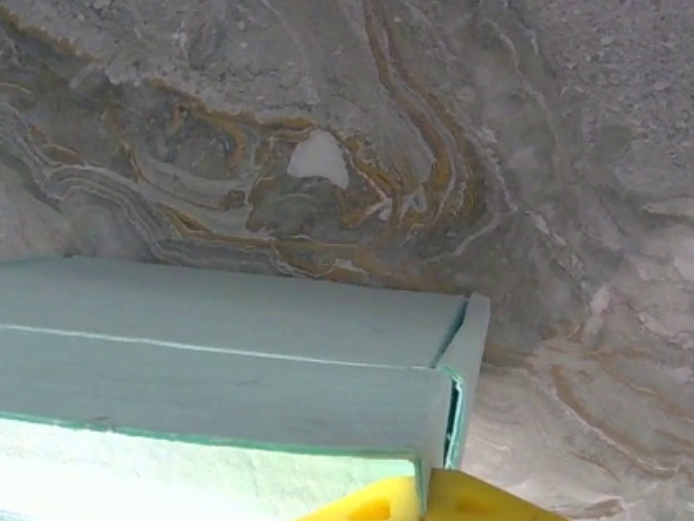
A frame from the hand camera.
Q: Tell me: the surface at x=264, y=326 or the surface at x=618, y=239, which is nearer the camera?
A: the surface at x=264, y=326
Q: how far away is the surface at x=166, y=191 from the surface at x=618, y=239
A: around 6.1 in
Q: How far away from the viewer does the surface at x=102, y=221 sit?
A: around 9.5 in
